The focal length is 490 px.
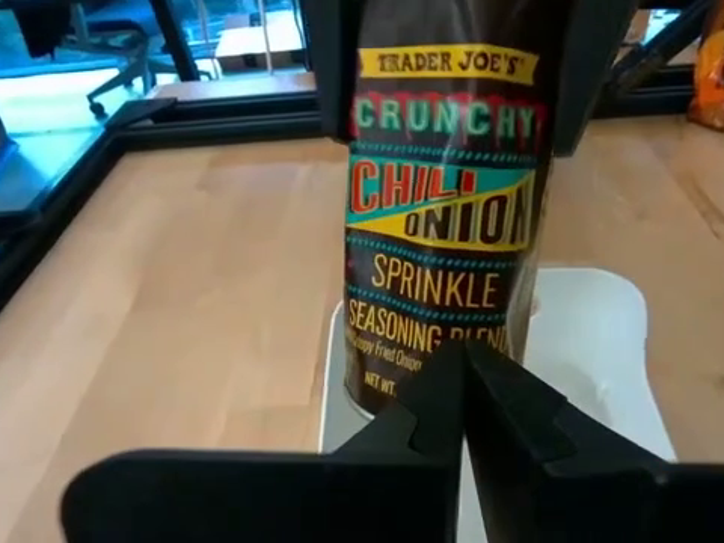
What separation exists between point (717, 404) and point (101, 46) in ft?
9.962

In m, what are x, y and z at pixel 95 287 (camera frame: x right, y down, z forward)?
(-0.198, 0.012, 0.380)

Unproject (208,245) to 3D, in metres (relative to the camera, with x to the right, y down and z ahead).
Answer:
(-0.121, -0.021, 0.400)

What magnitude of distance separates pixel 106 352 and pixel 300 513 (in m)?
0.339

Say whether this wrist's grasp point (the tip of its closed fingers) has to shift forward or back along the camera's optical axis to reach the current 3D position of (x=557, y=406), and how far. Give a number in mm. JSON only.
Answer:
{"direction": "back", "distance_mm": 39}

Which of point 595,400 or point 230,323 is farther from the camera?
point 230,323

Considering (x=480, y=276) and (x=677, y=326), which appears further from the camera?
(x=677, y=326)

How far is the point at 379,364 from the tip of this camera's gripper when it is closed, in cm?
1.8

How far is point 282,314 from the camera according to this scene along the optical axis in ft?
1.099

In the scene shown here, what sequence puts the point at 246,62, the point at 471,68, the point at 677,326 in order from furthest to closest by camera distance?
the point at 246,62, the point at 677,326, the point at 471,68

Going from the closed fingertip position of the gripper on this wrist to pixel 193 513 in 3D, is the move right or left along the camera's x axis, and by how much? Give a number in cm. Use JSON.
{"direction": "left", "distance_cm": 3.1}

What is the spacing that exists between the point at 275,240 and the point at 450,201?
1.004ft

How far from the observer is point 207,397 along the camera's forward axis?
0.964ft

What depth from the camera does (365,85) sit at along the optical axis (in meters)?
0.105

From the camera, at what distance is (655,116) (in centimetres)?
46.2

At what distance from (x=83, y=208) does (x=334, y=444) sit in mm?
388

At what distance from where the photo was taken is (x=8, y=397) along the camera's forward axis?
1.032 ft

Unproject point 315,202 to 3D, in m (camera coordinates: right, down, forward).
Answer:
(-0.038, -0.059, 0.424)

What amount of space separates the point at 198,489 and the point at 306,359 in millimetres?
272

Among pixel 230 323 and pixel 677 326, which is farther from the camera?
pixel 230 323

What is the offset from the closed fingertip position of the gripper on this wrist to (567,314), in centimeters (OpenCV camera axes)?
(8.2, 0.1, 12.3)

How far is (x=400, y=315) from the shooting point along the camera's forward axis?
0.112 m

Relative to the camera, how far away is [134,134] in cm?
52.4

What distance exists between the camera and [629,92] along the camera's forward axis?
462mm

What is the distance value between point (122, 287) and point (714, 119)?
529 millimetres

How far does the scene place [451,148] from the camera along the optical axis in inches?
3.84

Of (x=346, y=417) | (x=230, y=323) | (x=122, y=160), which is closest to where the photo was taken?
(x=346, y=417)
